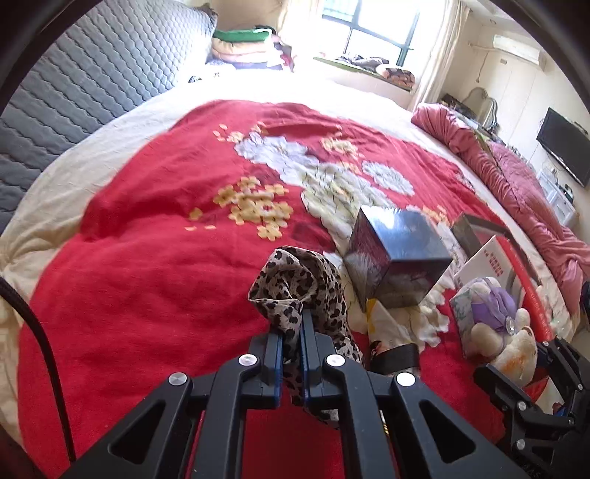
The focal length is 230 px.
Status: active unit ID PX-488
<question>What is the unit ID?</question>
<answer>The unit ID is PX-488.</answer>
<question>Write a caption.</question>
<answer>A gripper at a spotted cloth on a red floral bed.</answer>
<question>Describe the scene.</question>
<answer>A black gripper reaches over a bed with a red floral cover, with a leopard-print cloth at its fingers. A shiny dark box, a plush toy with a purple bow and other items lie to the right. Behind the bed are a bright window, folded fabrics, a wall-mounted screen and an air conditioner.</answer>
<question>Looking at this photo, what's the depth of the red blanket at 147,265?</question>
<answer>about 162 millimeters</answer>
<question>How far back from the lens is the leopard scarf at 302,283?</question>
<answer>about 118 millimeters</answer>
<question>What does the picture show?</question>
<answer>A black gripper is at a leopard-print cloth on a bed with a red floral cover, beside boxes and a plush toy.</answer>
